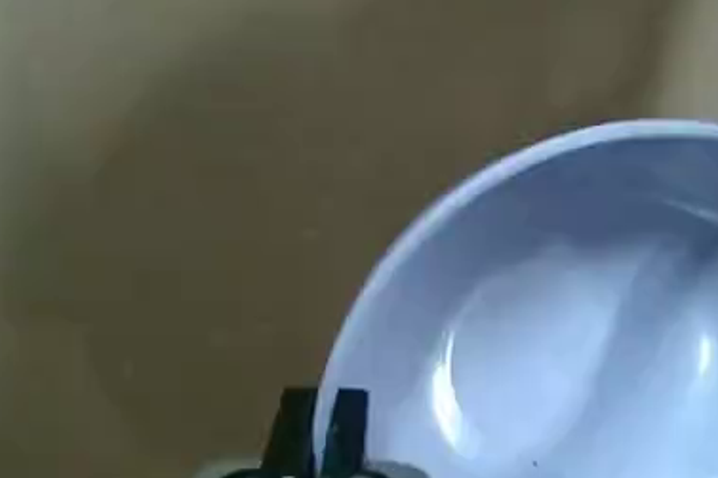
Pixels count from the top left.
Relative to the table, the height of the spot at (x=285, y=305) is 0 cm.
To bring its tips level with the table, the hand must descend 5 cm.
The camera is 19 cm above the table.
